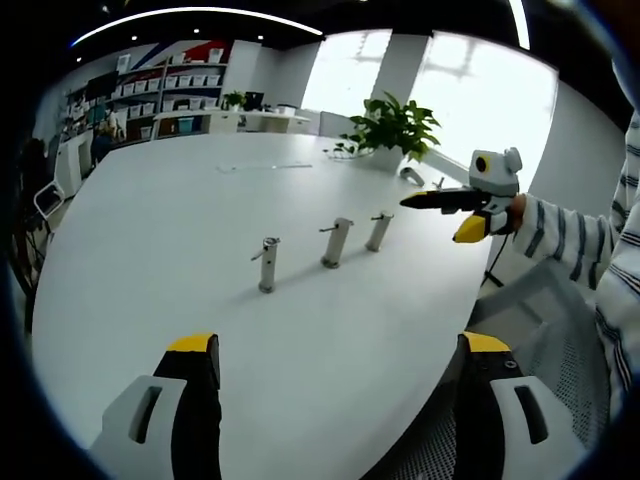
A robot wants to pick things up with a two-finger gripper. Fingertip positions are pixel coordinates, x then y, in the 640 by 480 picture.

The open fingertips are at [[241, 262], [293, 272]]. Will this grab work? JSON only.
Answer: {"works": true}

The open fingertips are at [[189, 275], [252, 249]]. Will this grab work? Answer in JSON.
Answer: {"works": false, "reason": "misses"}

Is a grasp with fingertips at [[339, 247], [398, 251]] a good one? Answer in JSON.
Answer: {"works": false, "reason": "finger_hits_object"}

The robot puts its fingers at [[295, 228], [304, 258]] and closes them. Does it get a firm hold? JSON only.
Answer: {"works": false, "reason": "misses"}

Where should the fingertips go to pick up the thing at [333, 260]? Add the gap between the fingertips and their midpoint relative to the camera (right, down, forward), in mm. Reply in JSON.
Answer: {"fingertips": [[298, 243], [361, 242]], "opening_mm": 86, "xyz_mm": [-3, -2, 262]}

